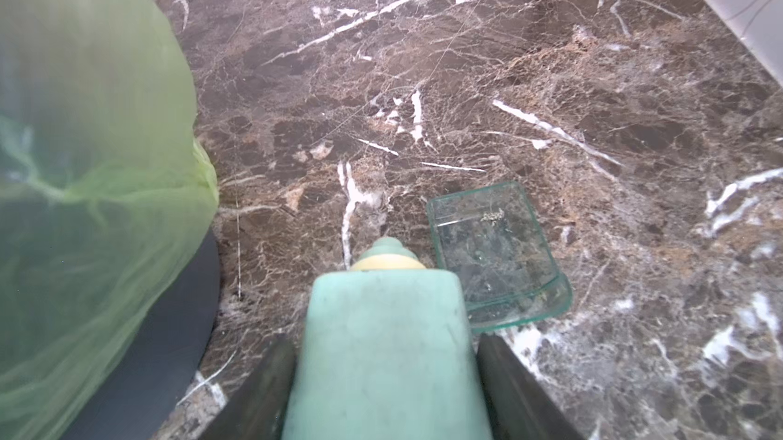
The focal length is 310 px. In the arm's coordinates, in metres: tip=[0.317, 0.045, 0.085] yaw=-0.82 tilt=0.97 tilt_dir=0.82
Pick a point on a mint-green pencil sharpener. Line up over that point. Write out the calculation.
Mint-green pencil sharpener: pixel (379, 358)
Where the gripper would land: (391, 354)
Gap right in the image ≈ -0.001 m
Gap up in the image ≈ -0.001 m
Image right, in the arm's axes = (cos(yaw), sin(yaw)) = (cos(-0.82), sin(-0.82)) = (0.682, -0.731)
Image up, in the arm's axes = (-sin(yaw), cos(yaw)) = (0.731, 0.682)
Move = gap right · image right + gap up · image up = -0.001 · (0.682, -0.731) + (-0.001) · (0.731, 0.682) = (-0.001, 0.000) m
New position = tip + move = (0.317, 0.045) + (-0.001, 0.000) = (0.316, 0.045) m
Length of the move = √((-0.001)² + 0.000²) = 0.001 m
Already lined up (within 0.02 m)? 0.001 < 0.02, so yes
